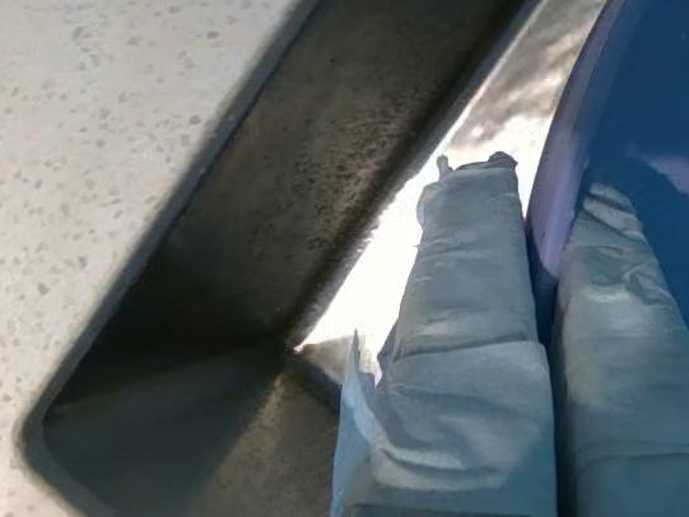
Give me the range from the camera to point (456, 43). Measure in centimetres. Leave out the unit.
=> 41.9
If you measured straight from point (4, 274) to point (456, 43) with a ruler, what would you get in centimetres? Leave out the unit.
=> 23.9
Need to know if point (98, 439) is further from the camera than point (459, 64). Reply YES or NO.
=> NO
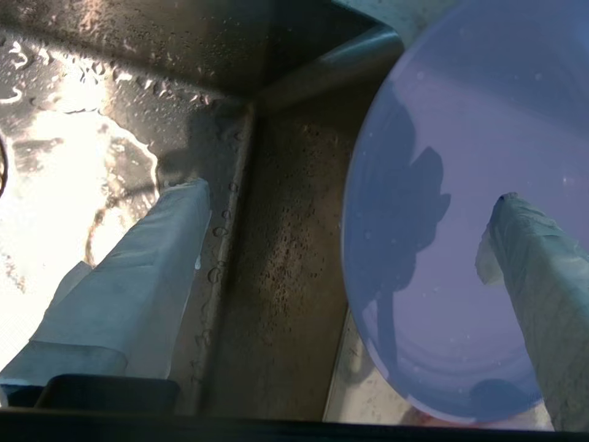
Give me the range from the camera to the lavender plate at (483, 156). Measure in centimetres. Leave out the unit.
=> 18.4
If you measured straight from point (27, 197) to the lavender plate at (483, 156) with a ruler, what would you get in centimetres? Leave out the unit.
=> 34.4
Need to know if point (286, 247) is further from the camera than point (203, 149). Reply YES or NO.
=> NO
